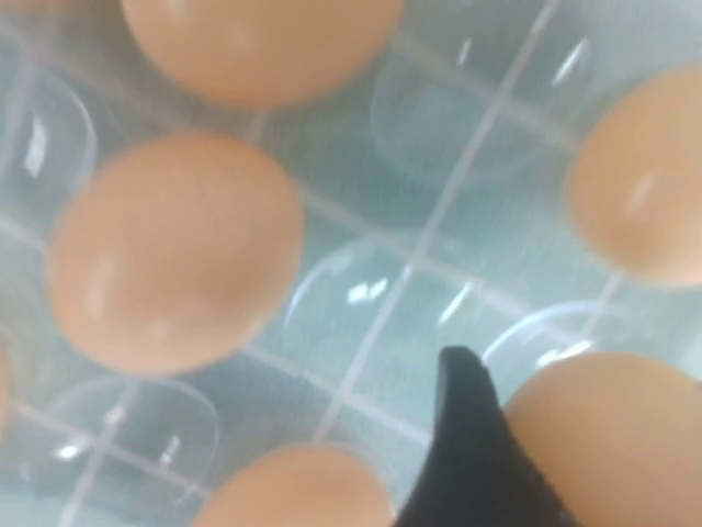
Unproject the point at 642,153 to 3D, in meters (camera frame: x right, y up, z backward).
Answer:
(0.066, 0.026, -0.147)

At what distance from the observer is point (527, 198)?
0.173 metres

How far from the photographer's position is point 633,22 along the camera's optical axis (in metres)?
0.161

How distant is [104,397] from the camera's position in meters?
0.178

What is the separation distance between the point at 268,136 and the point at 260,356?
58mm

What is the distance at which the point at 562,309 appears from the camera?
180 millimetres

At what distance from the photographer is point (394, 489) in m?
0.186

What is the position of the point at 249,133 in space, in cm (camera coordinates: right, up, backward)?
(-2.3, 3.5, -16.7)

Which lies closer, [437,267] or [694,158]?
[694,158]

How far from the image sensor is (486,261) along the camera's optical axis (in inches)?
6.94

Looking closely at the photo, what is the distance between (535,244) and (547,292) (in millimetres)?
14

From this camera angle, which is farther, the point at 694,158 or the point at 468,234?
the point at 468,234

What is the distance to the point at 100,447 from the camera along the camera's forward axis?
0.181 metres

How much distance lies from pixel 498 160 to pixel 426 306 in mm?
42

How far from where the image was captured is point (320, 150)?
0.554ft

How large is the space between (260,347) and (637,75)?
0.387 feet

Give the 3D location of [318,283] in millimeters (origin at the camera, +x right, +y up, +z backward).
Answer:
(-6, -3, -176)

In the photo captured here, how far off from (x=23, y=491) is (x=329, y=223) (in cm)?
11.1

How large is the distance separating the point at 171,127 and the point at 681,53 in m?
0.126

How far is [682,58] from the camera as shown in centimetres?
16.3

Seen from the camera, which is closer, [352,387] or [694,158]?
[694,158]
